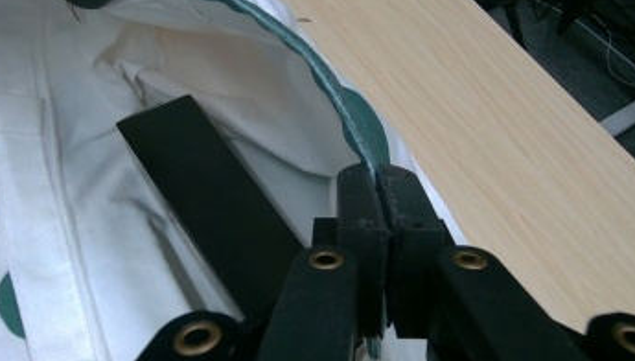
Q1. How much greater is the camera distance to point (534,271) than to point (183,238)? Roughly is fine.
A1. 50 mm.

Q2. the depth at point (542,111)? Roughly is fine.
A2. About 400 mm from the camera.

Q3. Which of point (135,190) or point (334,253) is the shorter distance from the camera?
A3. Point (334,253), by the look of it.

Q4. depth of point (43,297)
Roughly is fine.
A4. It's roughly 224 mm from the lens.

